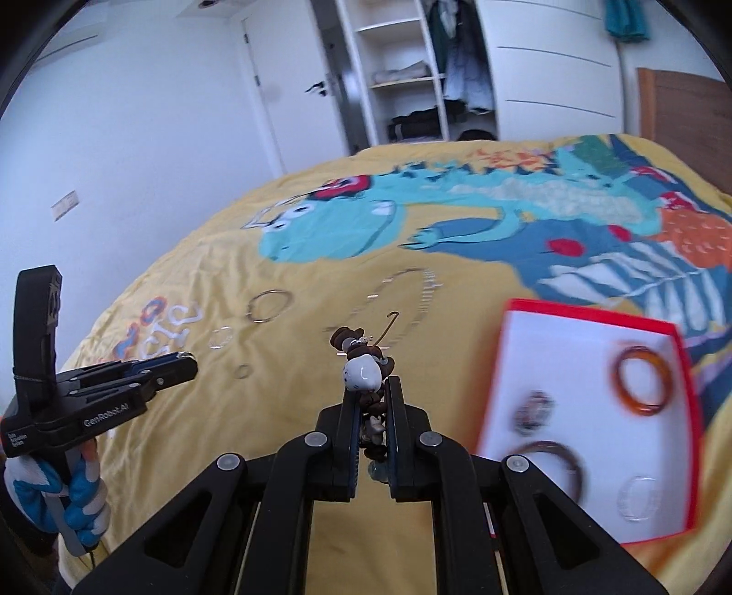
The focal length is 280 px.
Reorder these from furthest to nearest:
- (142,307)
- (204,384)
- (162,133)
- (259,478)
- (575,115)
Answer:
1. (162,133)
2. (575,115)
3. (142,307)
4. (204,384)
5. (259,478)

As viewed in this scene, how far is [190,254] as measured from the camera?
64.7cm

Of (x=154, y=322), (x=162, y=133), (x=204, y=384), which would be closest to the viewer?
(x=204, y=384)

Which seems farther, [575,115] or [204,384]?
[575,115]

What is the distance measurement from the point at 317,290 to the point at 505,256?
26.2 cm

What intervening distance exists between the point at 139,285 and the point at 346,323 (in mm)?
733

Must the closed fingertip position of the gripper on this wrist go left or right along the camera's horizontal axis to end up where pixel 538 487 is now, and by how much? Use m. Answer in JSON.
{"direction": "right", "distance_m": 0.039}

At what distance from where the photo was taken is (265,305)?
387 millimetres

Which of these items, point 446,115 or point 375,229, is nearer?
point 375,229

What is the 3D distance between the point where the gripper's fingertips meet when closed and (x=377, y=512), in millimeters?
116

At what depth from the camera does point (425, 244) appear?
0.411m

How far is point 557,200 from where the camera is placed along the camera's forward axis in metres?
0.442

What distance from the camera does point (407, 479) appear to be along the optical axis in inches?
2.47

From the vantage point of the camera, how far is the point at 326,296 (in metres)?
0.369

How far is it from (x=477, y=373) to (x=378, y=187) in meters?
0.567

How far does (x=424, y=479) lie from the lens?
0.208 feet

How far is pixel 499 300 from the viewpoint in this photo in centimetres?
29.1

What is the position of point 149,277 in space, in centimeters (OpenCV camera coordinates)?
(-67.8, -10.7, 65.5)

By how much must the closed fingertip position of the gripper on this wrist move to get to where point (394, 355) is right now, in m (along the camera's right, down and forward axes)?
(0.020, 0.006, 0.147)

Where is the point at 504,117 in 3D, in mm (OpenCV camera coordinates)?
(641, -946, 1018)

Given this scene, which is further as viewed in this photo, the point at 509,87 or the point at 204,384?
the point at 509,87

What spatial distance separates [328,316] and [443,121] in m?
1.385

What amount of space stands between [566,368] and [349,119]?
193.2 cm

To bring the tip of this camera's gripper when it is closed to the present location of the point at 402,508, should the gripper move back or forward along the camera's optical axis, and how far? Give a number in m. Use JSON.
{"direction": "forward", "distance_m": 0.038}

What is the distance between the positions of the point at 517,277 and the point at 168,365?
36.6 centimetres

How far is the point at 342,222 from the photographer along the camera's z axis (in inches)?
21.39

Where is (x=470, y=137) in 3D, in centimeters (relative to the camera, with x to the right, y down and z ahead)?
(63.6, -114.3, 150.8)
